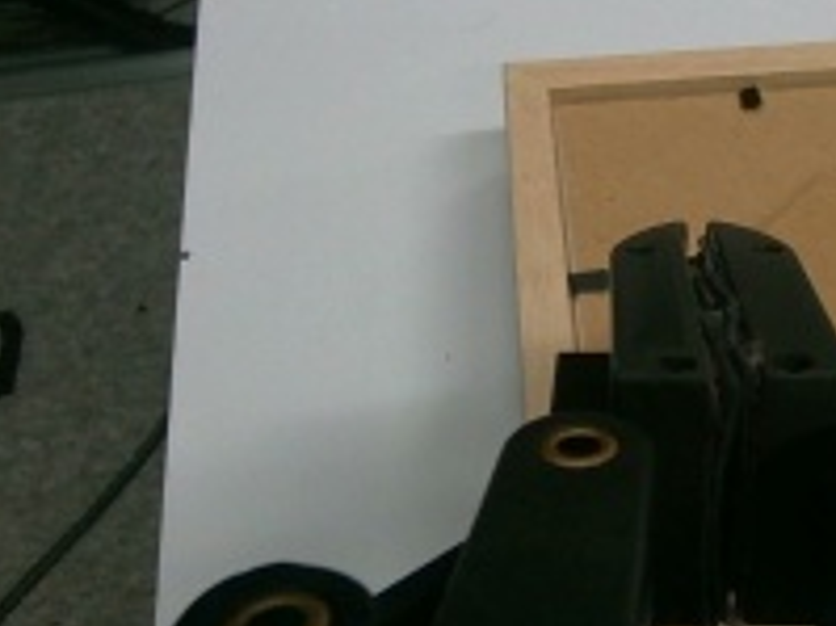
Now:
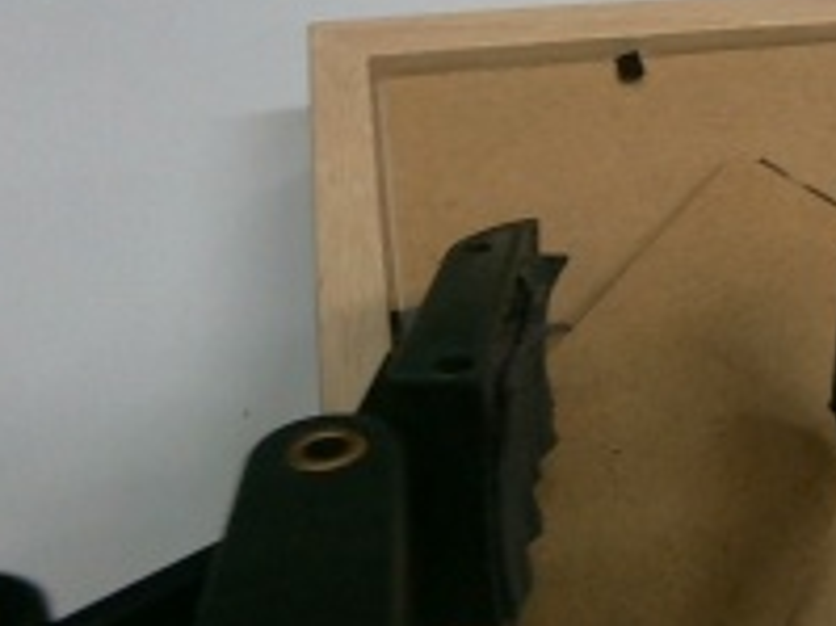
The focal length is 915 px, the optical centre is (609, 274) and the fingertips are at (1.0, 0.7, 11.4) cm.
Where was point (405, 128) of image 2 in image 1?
[576, 142]
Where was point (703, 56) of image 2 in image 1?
[810, 90]
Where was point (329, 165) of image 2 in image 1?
[522, 169]
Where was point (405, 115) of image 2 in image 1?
[576, 133]
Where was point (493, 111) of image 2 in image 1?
[643, 131]
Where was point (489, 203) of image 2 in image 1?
[639, 200]
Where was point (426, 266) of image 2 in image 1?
[597, 247]
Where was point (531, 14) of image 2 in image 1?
[673, 57]
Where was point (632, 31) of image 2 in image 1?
[753, 70]
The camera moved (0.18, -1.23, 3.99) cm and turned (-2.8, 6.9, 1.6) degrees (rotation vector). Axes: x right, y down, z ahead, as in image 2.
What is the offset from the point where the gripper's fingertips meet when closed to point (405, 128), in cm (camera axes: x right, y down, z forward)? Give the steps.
Match in image 1: (576, 142)
Lens distortion: small
Corrected for the turn = (576, 142) rotated by (2.8, -6.9, -1.6) degrees = (459, 97)
Disparity in x = 459 - 405 = 54 px
Pixels from centre = 459 - 609 = -150 px
Depth = (focal length * move right - pixels from centre * move ahead) / disparity = (915 * 0.18 - (-150) * 3.99) / 54 = (164.7 - (-598.5)) / 54 = 763.2 / 54 = 14.1 cm
Right of the camera = (x - centre x) * depth / focal length = (405 - 609) * 14.1 / 915 = -3.1 cm
Down from the camera = (y - centre y) * depth / focal length = (128 - 274) * 14.1 / 915 = -2.2 cm
From the fingertips = (right, down, depth) - fingertips = (-3.1, -2.2, 14.1) - (1.0, 0.7, 11.4) = (-4.1, -2.9, 2.7) cm
Between the fingers? no
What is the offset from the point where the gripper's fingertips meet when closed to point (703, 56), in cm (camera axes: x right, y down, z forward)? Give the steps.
Match in image 1: (810, 90)
Lens distortion: small
Corrected for the turn = (810, 90) rotated by (2.8, -6.9, -1.6) degrees = (693, 43)
Disparity in y = 43 - 56 = -13 px
Pixels from centre = 43 - 274 = -231 px
Depth = (focal length * move down - pixels from centre * move ahead) / disparity = (915 * (-1.23) - (-231) * 3.99) / (-13) = (-1125.45 - (-921.69)) / (-13) = -203.76 / (-13) = 15.7 cm
Right of the camera = (x - centre x) * depth / focal length = (703 - 609) * 15.7 / 915 = 1.6 cm
Down from the camera = (y - centre y) * depth / focal length = (56 - 274) * 15.7 / 915 = -3.7 cm
From the fingertips = (right, down, depth) - fingertips = (1.6, -3.7, 15.7) - (1.0, 0.7, 11.4) = (0.6, -4.4, 4.3) cm
Between the fingers? no
